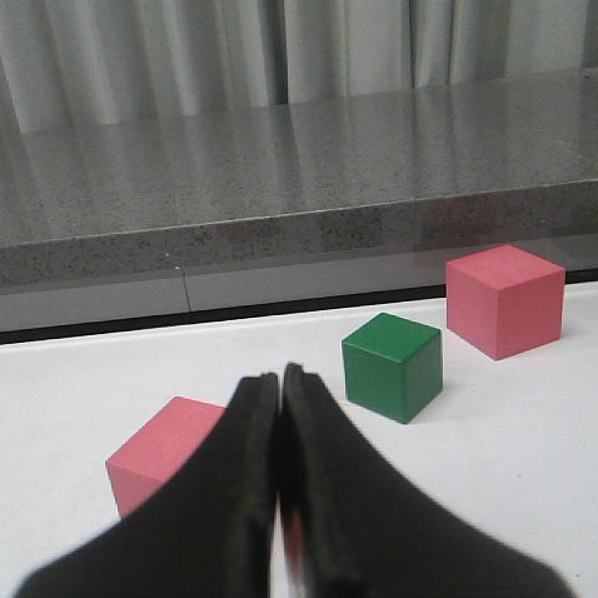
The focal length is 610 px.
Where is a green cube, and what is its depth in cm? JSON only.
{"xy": [393, 353], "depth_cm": 39.1}
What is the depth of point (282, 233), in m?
0.52
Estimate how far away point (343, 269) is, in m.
0.55
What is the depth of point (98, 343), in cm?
55.0
